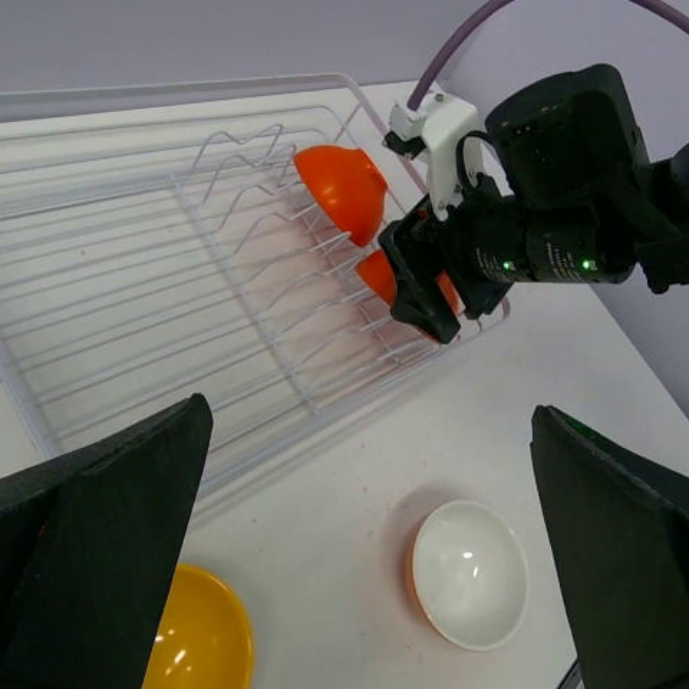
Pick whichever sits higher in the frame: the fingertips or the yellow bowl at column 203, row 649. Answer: The fingertips are higher in the frame.
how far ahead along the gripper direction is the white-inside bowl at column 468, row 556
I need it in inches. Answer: 4.0 in in the pointing direction.
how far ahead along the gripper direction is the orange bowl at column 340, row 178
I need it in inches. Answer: 14.5 in in the pointing direction.
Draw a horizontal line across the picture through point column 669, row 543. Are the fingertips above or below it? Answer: In the picture, the fingertips are above point column 669, row 543.
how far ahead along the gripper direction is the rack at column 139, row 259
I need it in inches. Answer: 11.6 in in the pointing direction.
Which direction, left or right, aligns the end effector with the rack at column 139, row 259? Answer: I'm going with left.
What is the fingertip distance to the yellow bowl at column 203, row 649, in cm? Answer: Around 30.2 cm, I'd say.
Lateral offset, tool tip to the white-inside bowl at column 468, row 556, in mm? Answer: Close to 76 mm to the right.
